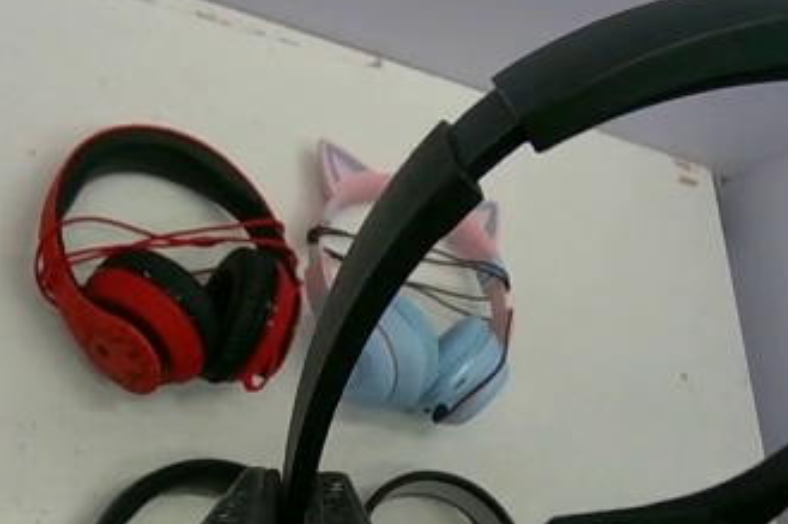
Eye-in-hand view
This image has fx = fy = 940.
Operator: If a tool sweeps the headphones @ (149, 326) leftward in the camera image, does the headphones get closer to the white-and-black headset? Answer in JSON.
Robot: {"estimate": "no"}
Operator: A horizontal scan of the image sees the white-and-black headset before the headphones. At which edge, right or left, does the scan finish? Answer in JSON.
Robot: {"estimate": "left"}
